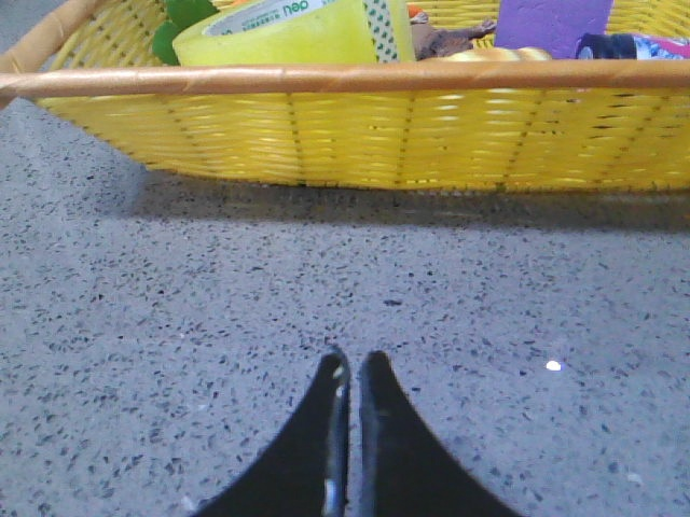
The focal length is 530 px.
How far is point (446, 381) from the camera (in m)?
0.17
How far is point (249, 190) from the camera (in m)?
0.25
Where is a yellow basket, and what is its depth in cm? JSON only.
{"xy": [410, 140], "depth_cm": 21.5}
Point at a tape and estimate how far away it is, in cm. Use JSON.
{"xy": [297, 29], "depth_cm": 21.7}
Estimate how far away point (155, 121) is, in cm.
21.3
